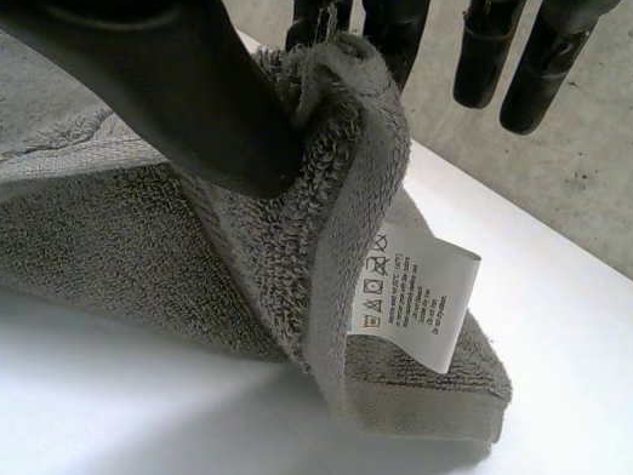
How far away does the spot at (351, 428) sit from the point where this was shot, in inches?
9.2
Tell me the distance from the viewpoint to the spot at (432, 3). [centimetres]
68.5
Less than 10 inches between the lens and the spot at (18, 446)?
yep
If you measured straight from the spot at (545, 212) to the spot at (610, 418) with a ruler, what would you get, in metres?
0.347
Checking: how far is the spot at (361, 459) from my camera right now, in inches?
8.8
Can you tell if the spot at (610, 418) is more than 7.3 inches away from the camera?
yep
